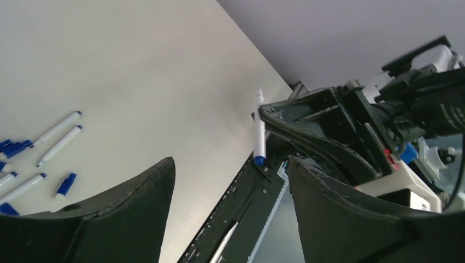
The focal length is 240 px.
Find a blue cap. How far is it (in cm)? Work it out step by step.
Location: (68, 181)
Edges: (61, 193), (73, 173)
Size in the image = √((73 - 61)² + (193 - 173)²) = 23 px
Physical size ≈ 3.3 cm
Distance from the camera = focal length × physical size / size in the image = 240 × 3.3 / 23 = 34.4 cm
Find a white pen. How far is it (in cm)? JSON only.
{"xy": [74, 131], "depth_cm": 38.5}
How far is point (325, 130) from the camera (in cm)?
23.6
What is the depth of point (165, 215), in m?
0.124
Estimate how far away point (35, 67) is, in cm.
38.9
